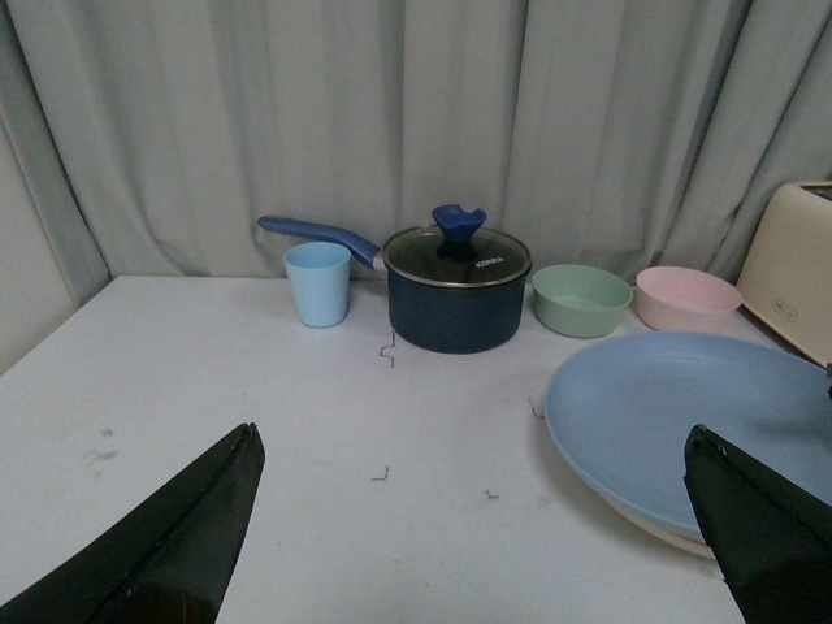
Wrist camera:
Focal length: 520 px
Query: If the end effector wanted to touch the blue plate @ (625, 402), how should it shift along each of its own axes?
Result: 0.190 m to the right; 0.242 m down; 0.305 m forward
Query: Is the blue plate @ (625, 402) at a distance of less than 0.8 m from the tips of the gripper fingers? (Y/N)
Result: Y
